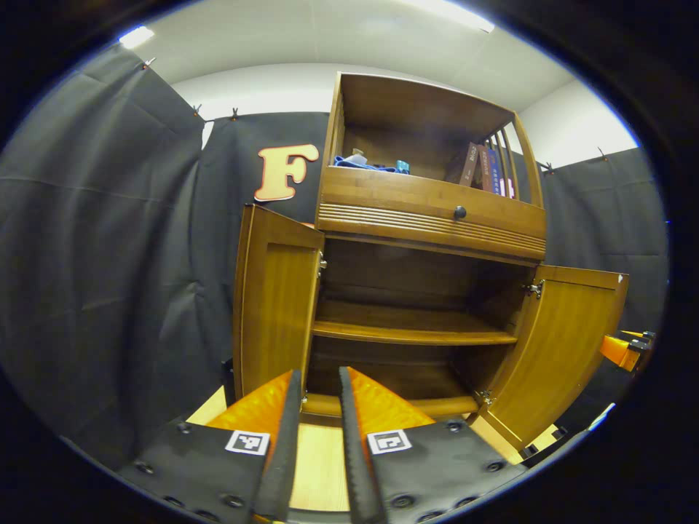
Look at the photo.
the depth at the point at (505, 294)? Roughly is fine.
59 cm or so.
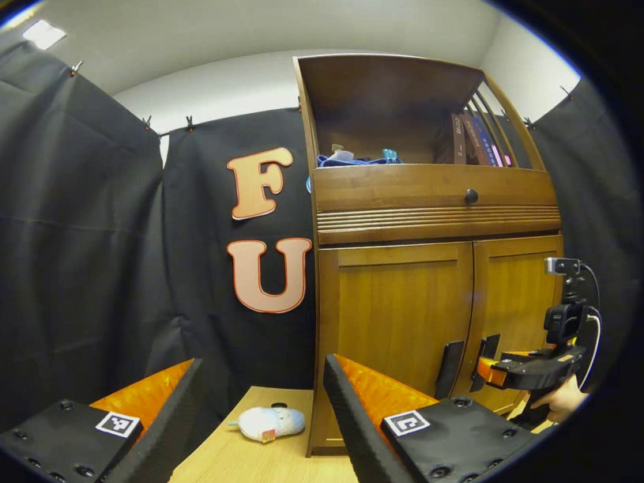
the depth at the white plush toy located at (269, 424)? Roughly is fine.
50 cm or so.
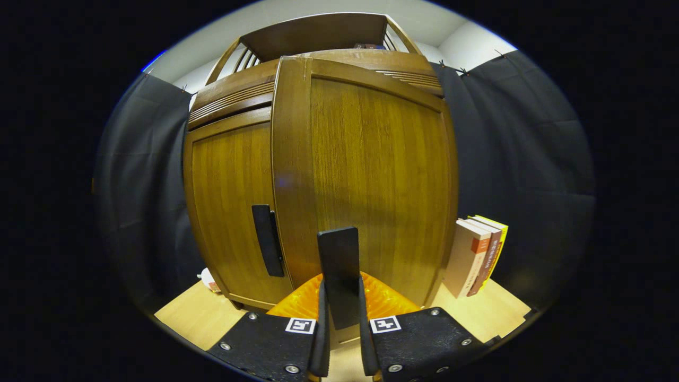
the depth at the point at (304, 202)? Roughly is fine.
15 cm or so.
